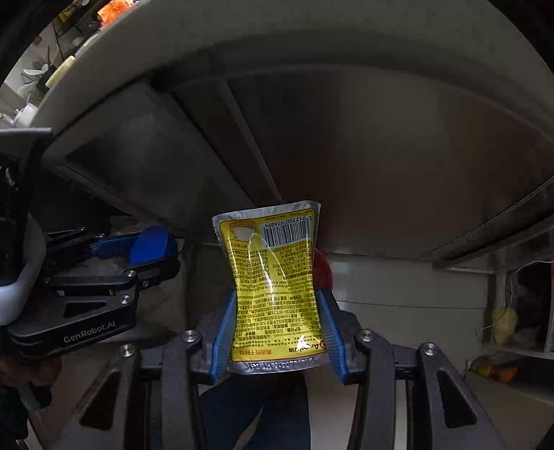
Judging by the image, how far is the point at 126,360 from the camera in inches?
2.07

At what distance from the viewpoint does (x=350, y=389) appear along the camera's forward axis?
1.790 ft

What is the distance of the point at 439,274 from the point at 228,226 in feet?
2.709

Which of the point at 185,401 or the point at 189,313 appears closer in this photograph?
the point at 185,401

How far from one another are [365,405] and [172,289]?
706 millimetres

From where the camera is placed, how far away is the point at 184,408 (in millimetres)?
38

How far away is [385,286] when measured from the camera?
0.651 metres

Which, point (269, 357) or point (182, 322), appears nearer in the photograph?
point (269, 357)

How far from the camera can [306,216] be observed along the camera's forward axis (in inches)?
4.42

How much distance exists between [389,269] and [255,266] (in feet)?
2.300

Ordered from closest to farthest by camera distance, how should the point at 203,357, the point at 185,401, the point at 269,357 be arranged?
the point at 185,401 < the point at 203,357 < the point at 269,357

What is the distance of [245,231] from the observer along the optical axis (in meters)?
0.114

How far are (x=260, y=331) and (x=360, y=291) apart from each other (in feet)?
2.161

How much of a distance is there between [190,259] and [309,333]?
69.2 centimetres

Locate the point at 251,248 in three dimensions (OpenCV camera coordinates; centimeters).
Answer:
(-1.3, 1.2, 11.3)

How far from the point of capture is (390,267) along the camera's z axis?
0.670 metres

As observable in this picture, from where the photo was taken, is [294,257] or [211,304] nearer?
[294,257]

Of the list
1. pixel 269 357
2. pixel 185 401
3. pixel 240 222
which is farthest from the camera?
pixel 240 222

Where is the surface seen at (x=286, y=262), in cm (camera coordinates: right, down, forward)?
(0.5, 1.9, 11.0)

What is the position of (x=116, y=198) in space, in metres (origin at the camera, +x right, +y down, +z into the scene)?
(-0.282, -0.051, 0.302)

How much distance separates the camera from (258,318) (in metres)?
0.098

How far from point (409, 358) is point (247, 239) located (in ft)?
0.314

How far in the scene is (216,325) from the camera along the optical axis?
78 mm
